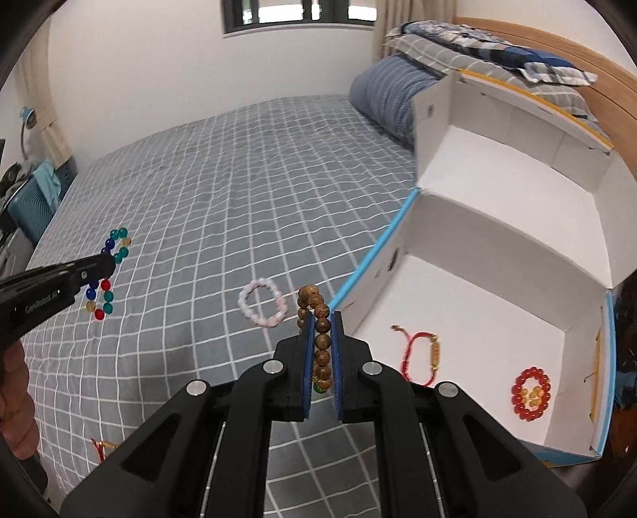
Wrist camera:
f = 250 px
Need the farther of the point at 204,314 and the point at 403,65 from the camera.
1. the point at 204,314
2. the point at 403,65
2. the point at 403,65
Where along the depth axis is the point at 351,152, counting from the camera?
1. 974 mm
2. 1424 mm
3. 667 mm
3. 667 mm
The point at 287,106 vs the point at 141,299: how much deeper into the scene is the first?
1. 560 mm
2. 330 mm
1. 560 mm
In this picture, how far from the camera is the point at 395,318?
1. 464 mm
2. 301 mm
2. 301 mm
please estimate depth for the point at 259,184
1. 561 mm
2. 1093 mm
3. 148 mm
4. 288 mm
1. 561 mm
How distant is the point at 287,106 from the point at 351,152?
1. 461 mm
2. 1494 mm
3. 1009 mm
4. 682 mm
1. 461 mm
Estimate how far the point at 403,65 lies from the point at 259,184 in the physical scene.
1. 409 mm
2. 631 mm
2. 631 mm
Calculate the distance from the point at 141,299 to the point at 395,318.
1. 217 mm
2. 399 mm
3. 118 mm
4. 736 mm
2. 399 mm
